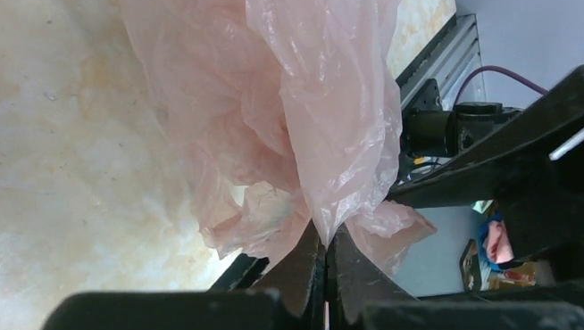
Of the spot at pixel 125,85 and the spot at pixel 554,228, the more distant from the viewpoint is the spot at pixel 125,85.
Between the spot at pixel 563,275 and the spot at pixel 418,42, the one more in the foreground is the spot at pixel 563,275.
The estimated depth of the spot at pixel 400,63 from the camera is 0.507 metres.
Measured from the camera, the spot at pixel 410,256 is 0.573 metres away.
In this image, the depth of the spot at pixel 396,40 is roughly 0.492 metres.
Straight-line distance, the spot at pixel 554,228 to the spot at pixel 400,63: 0.372 metres.
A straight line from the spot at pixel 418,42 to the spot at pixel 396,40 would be 0.065 metres long.
